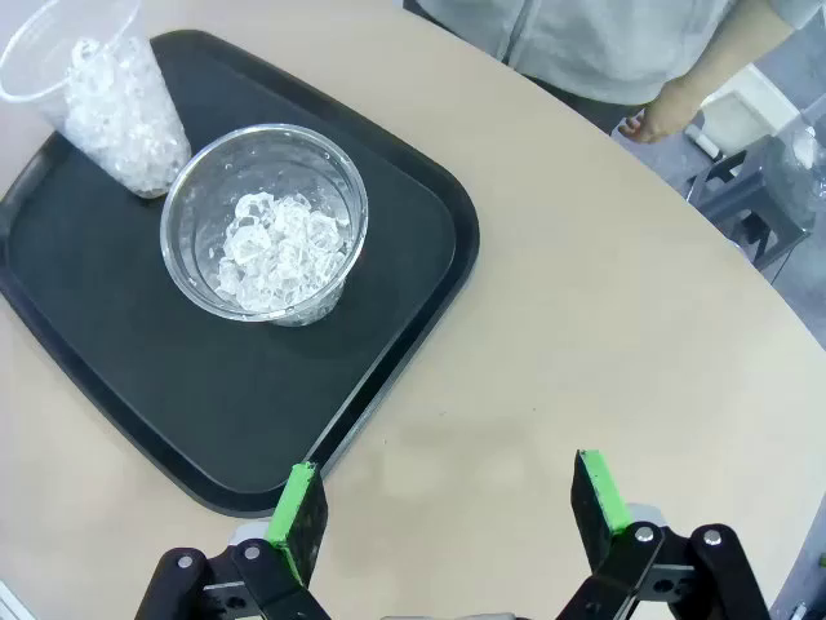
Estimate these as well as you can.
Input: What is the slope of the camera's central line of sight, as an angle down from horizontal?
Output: 76 deg.
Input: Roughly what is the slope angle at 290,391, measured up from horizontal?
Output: 0 deg.
